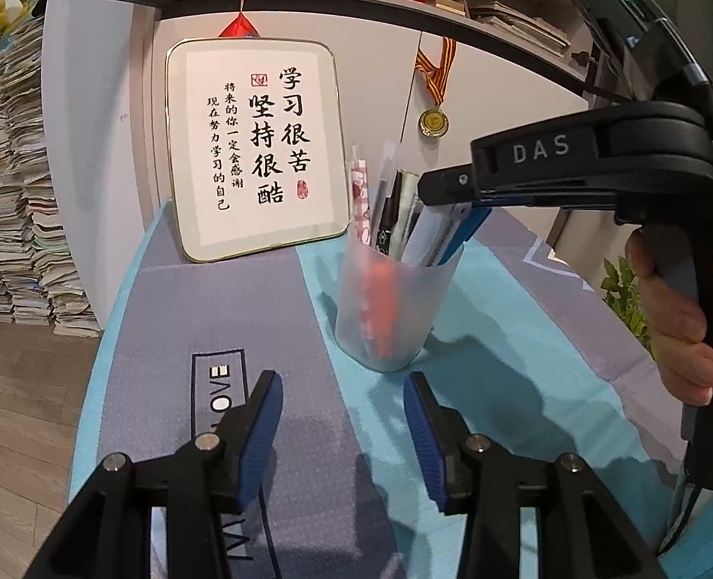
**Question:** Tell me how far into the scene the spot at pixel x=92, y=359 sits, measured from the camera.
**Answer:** 0.711 m.

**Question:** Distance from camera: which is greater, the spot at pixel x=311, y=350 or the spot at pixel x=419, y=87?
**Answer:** The spot at pixel x=419, y=87 lies farther out.

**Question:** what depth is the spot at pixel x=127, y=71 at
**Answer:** Estimated at 0.370 m.

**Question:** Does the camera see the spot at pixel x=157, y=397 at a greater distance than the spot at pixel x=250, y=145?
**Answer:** No

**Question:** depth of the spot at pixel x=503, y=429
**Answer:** Somewhere near 0.202 m.

